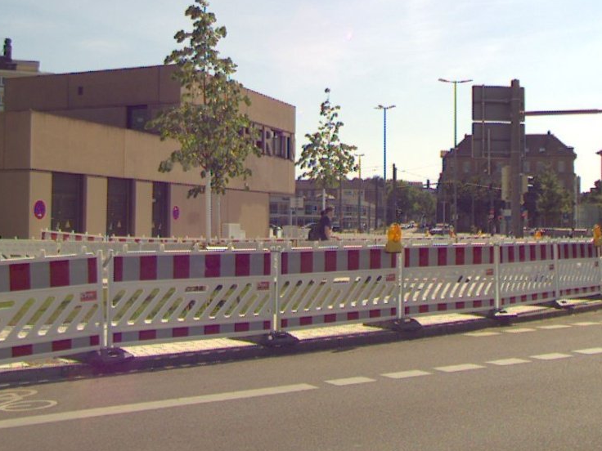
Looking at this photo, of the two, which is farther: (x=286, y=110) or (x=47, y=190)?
(x=286, y=110)

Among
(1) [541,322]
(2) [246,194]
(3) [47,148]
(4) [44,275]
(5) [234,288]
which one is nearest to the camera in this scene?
(4) [44,275]

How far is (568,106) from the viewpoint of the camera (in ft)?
92.7

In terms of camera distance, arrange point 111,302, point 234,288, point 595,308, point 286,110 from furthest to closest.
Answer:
point 286,110 > point 111,302 > point 234,288 > point 595,308

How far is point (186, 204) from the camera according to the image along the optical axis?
3283 cm

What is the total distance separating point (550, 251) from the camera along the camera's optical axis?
45.9ft

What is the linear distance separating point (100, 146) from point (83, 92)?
7443 mm

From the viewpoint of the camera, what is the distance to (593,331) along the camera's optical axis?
35.1 feet

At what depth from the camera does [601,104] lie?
28.8m

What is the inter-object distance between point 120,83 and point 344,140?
10.7 metres

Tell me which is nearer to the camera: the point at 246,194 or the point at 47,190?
the point at 47,190

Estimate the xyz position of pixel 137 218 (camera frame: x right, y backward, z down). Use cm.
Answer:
(-606, -2936, -26)

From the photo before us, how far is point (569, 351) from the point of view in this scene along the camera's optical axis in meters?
9.03

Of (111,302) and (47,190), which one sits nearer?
(111,302)

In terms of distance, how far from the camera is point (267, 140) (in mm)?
40754

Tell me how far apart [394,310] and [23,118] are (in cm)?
1630

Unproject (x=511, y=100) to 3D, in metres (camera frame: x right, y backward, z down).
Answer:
(7.05, -27.56, -4.05)

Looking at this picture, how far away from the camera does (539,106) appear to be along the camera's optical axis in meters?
27.9

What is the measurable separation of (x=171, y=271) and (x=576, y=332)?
530 centimetres

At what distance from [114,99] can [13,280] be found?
26.6 meters

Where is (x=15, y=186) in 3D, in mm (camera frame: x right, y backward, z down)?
(-8607, -23597, -1109)

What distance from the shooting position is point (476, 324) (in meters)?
11.3

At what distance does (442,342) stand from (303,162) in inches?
711
